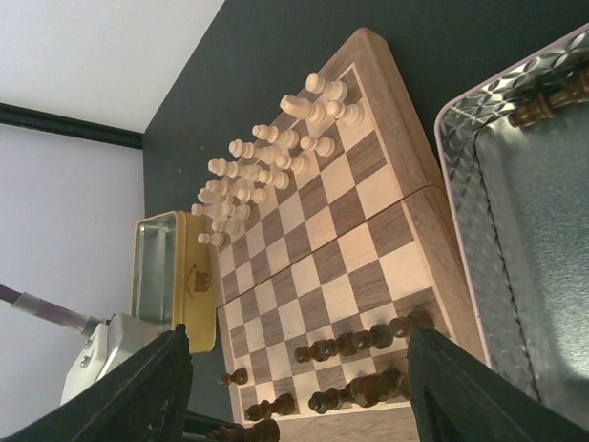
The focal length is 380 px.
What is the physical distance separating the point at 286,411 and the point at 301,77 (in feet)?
1.027

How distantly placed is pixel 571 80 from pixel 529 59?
0.032m

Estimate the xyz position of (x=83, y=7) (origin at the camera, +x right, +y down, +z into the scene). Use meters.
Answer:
(-0.315, -0.319, 0.545)

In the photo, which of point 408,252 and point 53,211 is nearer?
point 408,252

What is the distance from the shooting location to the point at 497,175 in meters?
0.219

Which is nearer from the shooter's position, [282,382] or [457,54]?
[457,54]

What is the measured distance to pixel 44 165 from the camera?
2.411 ft

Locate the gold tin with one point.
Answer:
[168, 277]

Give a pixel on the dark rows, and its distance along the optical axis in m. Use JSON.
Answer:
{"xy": [359, 344], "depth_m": 0.229}

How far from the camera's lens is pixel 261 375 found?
0.351 m

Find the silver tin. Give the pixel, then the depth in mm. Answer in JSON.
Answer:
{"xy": [521, 229], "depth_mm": 207}

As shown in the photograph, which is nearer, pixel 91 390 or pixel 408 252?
pixel 91 390

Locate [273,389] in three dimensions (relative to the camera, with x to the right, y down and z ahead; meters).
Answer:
(-0.019, 0.151, 0.335)

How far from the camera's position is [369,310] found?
257mm

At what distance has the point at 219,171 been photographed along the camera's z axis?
35.0 cm

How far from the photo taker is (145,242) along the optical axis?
1.993 ft

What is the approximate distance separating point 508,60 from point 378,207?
116mm

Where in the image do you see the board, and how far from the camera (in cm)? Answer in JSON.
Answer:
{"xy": [407, 134], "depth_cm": 24.5}

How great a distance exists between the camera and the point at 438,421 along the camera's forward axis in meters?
0.080

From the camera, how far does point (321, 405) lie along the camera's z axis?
0.737 feet

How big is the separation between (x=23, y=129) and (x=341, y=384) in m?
0.800
